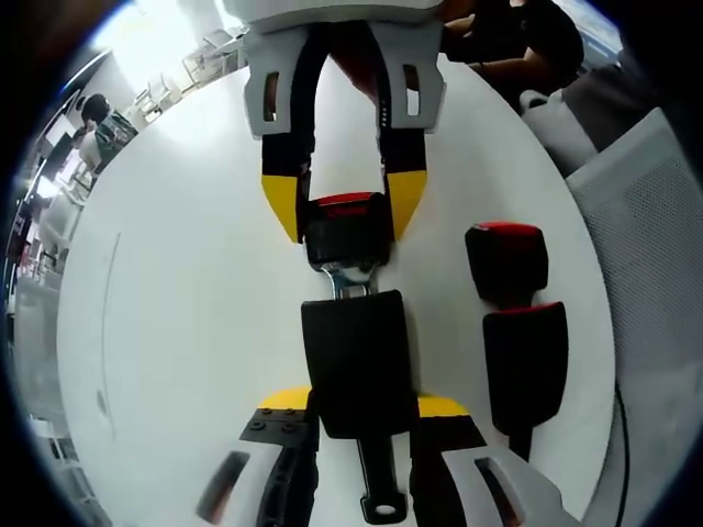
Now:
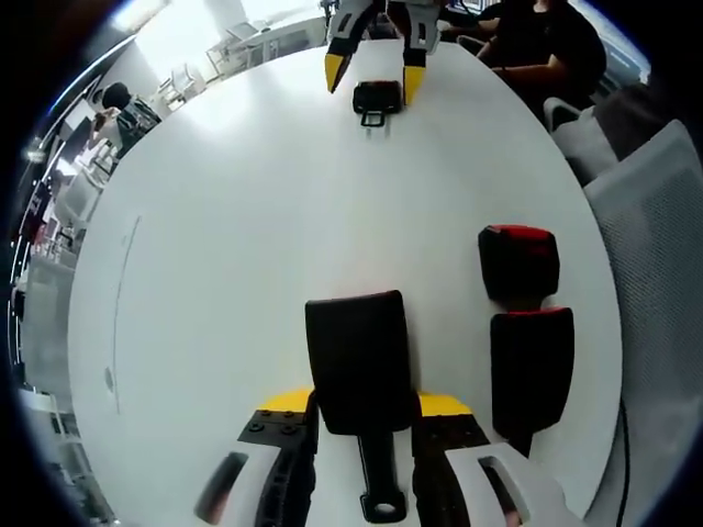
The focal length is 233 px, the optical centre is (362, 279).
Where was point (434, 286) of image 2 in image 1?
[424, 288]
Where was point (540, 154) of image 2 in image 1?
[522, 147]
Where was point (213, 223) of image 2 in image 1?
[196, 238]
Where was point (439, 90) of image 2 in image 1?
hidden
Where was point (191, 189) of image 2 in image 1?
[171, 204]
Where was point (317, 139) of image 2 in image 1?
hidden
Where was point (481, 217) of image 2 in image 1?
[468, 214]
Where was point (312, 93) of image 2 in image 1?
hidden
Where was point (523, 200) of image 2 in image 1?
[507, 195]
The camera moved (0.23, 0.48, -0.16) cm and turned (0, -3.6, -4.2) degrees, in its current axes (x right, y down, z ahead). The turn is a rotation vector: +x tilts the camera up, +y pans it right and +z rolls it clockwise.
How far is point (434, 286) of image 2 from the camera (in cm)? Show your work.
Match in image 1: (424, 288)
Lens distortion: small
With the camera's turn undone = (424, 288) rotated by (0, 3.6, 4.2) degrees = (439, 293)
Disparity in y = 293 - 286 = 7 px, too small to triangulate
Estimated depth ~ 13.9 cm
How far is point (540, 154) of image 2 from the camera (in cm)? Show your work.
Match in image 1: (522, 147)
Lens distortion: too large to triangulate
Estimated depth ~ 16.1 cm
